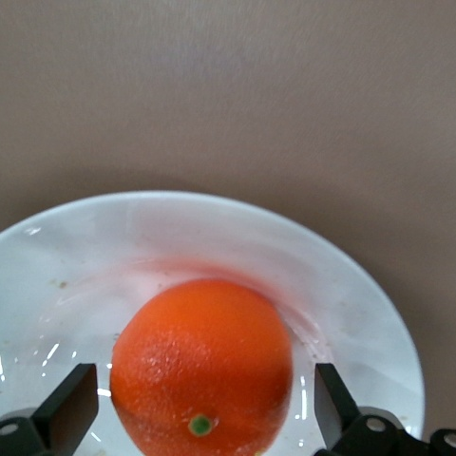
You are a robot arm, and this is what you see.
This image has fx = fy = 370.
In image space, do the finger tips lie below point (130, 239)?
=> yep
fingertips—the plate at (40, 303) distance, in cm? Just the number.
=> 8.1
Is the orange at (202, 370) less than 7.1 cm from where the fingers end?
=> yep
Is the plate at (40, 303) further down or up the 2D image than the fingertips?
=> up
